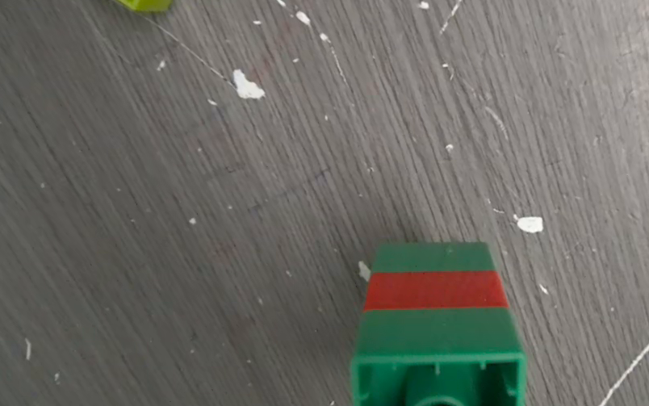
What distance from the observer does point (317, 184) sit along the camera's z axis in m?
0.186

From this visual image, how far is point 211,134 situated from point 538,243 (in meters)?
0.115

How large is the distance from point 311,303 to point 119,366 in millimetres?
74

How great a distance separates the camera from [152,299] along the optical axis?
0.208m

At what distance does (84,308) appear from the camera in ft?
0.700

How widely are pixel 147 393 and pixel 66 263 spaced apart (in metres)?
0.053

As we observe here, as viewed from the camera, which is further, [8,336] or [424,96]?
[8,336]

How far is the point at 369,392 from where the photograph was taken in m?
0.098

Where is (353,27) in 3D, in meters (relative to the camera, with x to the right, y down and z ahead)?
(0.011, -0.051, 0.170)

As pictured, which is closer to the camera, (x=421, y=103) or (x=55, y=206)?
(x=421, y=103)

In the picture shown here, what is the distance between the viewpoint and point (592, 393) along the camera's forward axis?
0.192m

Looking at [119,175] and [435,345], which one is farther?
[119,175]

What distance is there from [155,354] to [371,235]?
91 mm

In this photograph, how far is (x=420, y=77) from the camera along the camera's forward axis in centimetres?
17.1

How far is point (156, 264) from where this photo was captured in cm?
20.4

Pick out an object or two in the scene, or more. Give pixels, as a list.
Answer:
- partial carrot (433, 324)

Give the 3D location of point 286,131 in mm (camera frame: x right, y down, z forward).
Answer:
(-10, -22, 183)

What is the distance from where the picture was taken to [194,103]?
186 millimetres
